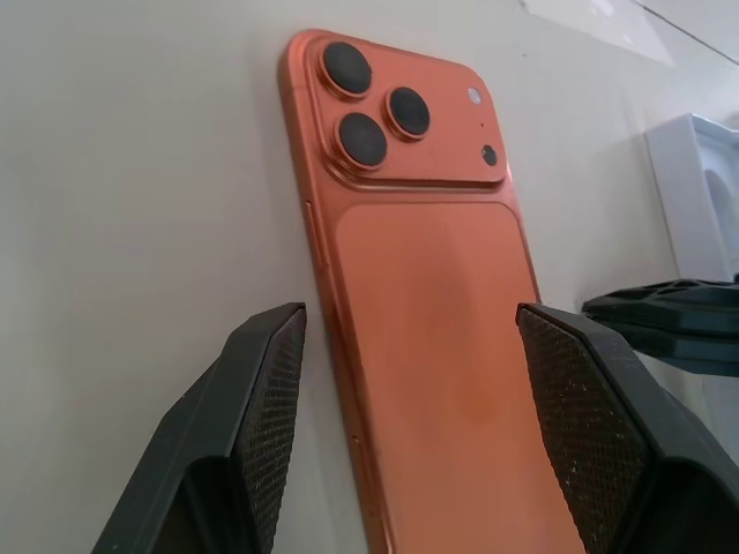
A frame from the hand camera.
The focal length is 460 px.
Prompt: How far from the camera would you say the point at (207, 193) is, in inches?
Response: Estimated at 4.0 inches.

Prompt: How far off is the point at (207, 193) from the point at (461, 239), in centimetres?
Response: approx 7.1 centimetres

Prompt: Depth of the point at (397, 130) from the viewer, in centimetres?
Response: 12.5 centimetres.

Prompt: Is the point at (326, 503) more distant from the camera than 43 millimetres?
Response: yes

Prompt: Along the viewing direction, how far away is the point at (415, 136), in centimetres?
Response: I'd estimate 12.8 centimetres.

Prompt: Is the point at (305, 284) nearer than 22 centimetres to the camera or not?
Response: yes

